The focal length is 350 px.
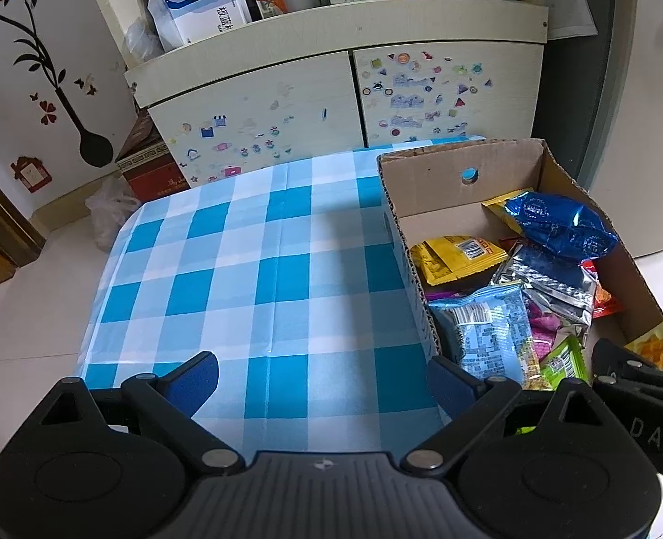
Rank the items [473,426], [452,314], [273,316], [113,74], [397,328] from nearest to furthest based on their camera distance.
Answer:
[473,426] < [452,314] < [397,328] < [273,316] < [113,74]

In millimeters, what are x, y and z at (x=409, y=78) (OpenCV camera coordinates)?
(97, -236, 375)

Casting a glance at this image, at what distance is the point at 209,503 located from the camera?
0.045 metres

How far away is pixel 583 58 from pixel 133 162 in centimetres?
81.8

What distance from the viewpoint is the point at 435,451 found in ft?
0.203

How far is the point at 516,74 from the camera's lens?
1.188ft

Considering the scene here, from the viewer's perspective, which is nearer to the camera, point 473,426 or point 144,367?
point 473,426

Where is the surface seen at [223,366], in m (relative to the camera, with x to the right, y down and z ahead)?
(-0.098, 0.088, 0.296)

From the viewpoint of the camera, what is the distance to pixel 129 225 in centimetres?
46.7

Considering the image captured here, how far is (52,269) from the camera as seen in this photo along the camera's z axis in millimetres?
915

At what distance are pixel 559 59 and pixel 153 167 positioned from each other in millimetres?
768

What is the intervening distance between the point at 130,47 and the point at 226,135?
0.181 meters

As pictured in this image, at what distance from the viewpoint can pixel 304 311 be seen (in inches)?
12.42

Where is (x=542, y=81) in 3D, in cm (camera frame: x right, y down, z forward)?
(35.7, -31.9, 44.3)

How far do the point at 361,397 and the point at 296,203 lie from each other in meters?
0.241

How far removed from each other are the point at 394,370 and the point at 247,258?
198mm

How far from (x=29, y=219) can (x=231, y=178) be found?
1131mm

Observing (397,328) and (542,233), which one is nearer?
(542,233)

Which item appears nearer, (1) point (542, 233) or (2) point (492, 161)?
(1) point (542, 233)

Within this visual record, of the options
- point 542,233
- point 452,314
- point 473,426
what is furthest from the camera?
point 542,233

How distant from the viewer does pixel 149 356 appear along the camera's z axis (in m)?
0.318

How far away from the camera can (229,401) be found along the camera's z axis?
27.5 cm

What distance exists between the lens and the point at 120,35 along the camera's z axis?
28.9 cm
